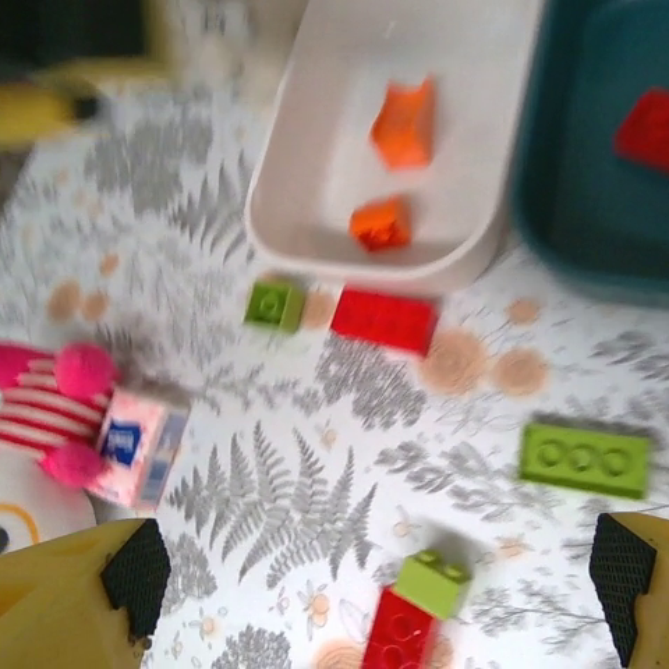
The remaining forward travel before the fingers are even with the small lime green brick at column 275, row 307 is 0.279 m.
The left/right displacement of the small lime green brick at column 275, row 307 relative to the tool tip is 0.067 m to the left.
